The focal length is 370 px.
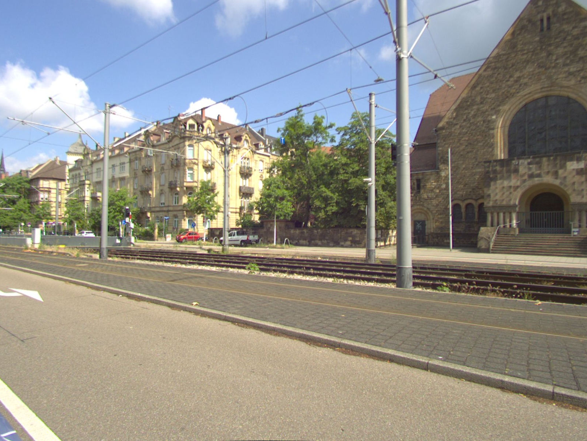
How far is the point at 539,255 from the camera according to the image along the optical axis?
82.2 feet

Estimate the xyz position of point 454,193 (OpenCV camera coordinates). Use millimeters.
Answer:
(14433, -2392, 34082)

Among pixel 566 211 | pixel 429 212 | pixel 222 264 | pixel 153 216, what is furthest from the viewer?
pixel 153 216

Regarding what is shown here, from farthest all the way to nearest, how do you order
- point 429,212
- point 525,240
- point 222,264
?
point 429,212 > point 525,240 > point 222,264

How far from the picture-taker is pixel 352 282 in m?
10.8

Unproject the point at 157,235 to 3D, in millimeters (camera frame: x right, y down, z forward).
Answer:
(-20126, 2072, 53044)

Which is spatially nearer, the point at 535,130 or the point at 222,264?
the point at 222,264

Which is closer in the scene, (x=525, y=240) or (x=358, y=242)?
(x=525, y=240)

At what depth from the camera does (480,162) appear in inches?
1295

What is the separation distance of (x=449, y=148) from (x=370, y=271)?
1911cm

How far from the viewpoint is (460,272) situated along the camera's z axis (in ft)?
44.2

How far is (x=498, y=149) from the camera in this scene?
32216mm

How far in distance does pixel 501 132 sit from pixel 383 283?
2865 cm

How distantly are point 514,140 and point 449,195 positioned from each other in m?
8.63

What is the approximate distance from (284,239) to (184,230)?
2617 cm

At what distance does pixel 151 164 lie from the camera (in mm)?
63938

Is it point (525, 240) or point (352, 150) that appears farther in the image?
point (352, 150)

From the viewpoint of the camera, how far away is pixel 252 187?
6848 centimetres

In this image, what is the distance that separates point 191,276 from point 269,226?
28471mm

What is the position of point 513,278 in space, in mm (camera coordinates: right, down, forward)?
(6420, 1637, 11220)

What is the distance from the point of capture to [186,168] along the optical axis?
57.2m

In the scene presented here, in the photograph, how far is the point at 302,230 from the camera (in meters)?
36.1

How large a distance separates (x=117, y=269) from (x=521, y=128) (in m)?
32.9
